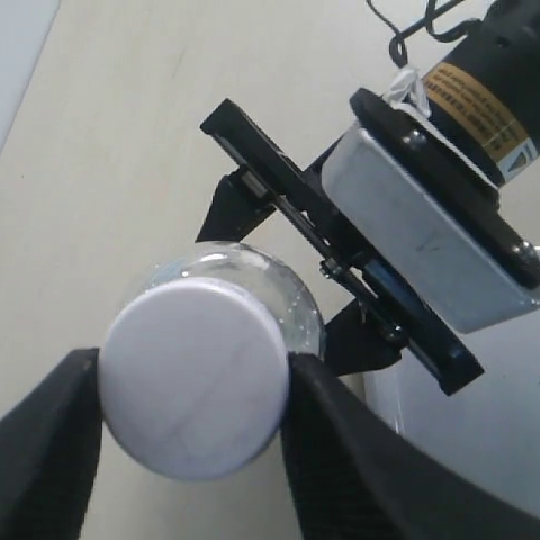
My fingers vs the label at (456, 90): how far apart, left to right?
99 millimeters to the right, approximately.
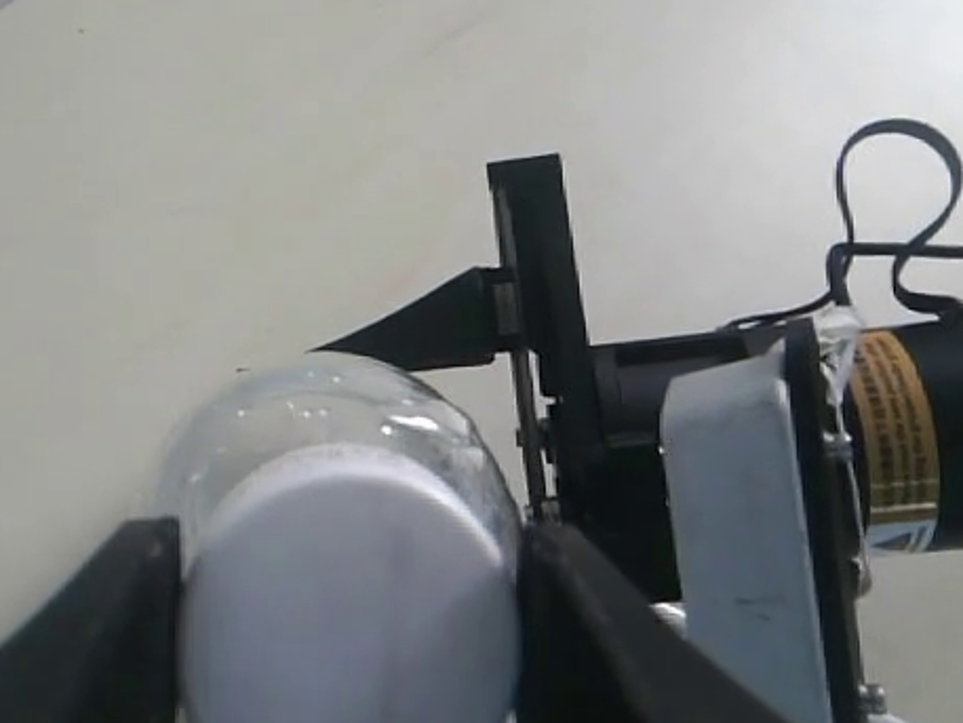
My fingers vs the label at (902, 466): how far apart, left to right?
122 millimeters to the right, approximately.
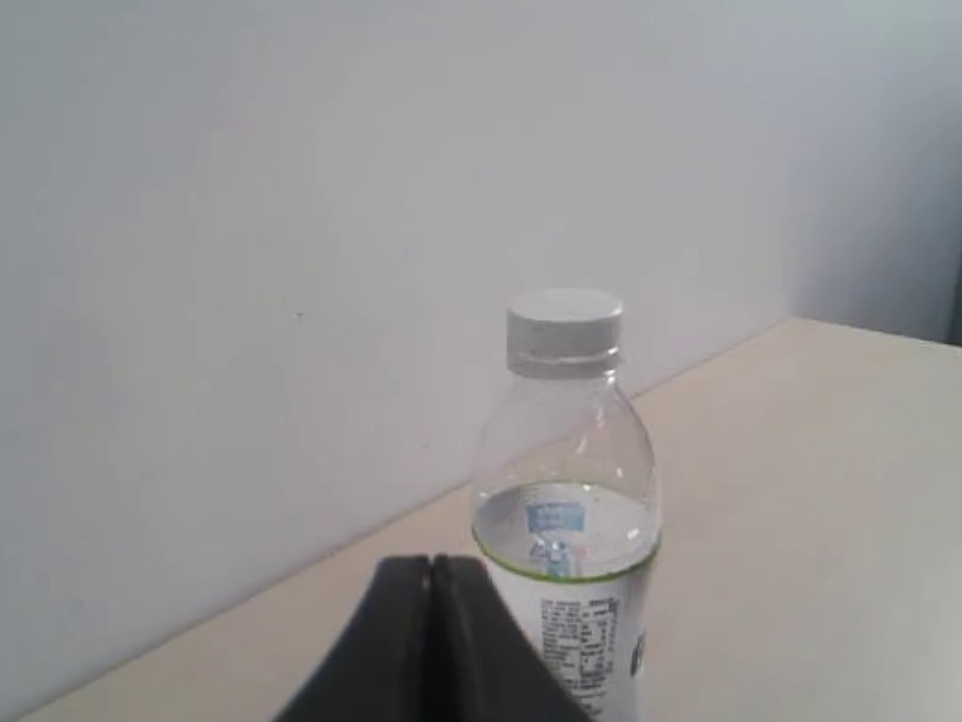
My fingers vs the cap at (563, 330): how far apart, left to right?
42 millimeters to the right, approximately.
